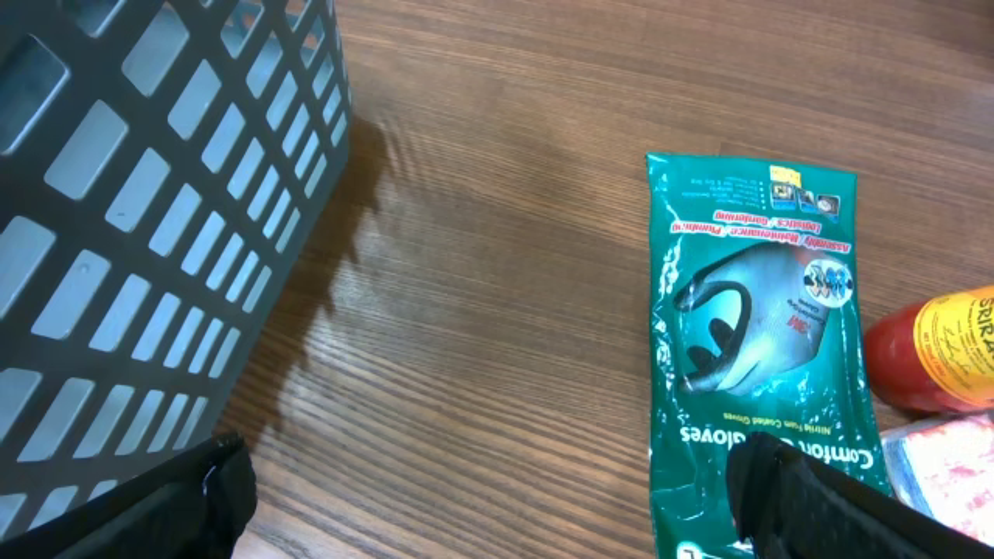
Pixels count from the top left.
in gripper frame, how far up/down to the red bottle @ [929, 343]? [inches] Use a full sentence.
The TCP, moving up or down in the gripper's own frame to center on the red bottle @ [929, 343], needs to go 2.8 inches down.

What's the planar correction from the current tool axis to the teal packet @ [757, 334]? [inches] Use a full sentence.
Aligning the claw with the teal packet @ [757, 334] in the gripper frame takes 6.1 inches right and 3.4 inches down.

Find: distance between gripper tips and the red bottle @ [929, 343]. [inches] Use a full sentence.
The distance separating the red bottle @ [929, 343] from the fingertips is 11.1 inches.

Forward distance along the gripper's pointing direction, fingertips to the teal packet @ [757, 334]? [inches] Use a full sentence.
The gripper's remaining advance to be level with the teal packet @ [757, 334] is 7.2 inches.

